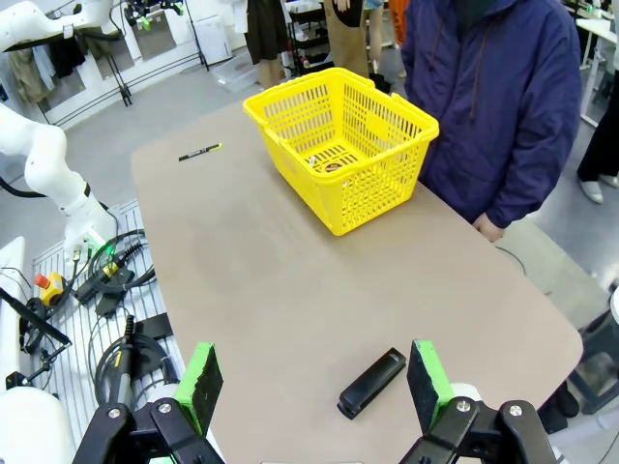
How far from the point at x=506, y=100 is the point at x=403, y=319? In centimetres, please. Answer in JSON. -> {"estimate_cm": 43.4}
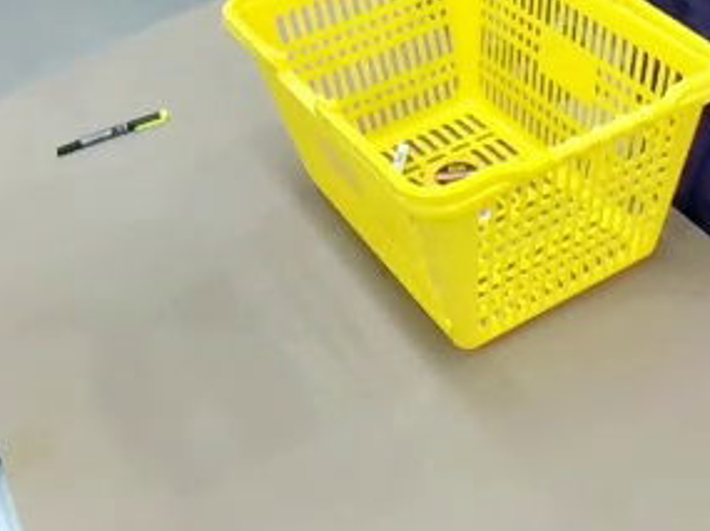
How far from the point at x=305, y=320 is the point at x=444, y=325? In centimetres, please. Answer in JSON. -> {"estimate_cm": 12.7}
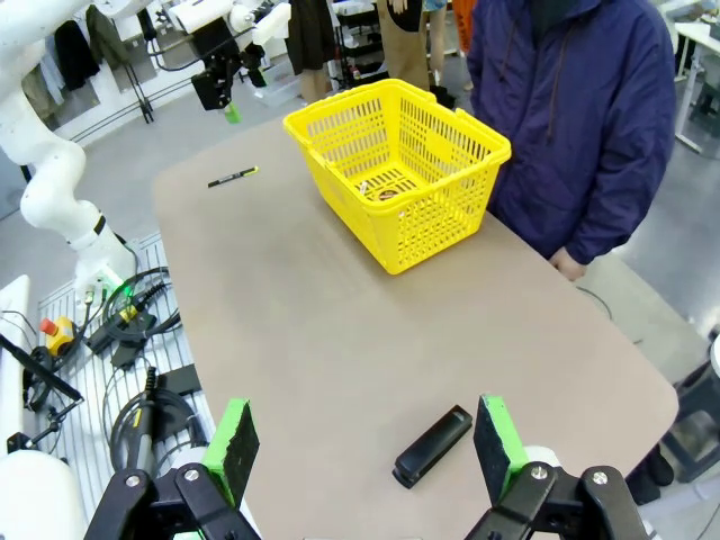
How far from the point at x=228, y=323 is the point at x=516, y=387? In centimetres, please. Answer in JSON. -> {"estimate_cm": 47.0}
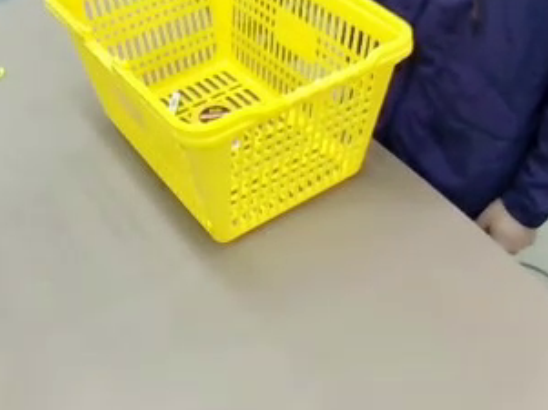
How far from the point at x=122, y=336 is the point at x=281, y=390? In centimetres, please. Answer in JSON. -> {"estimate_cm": 16.1}
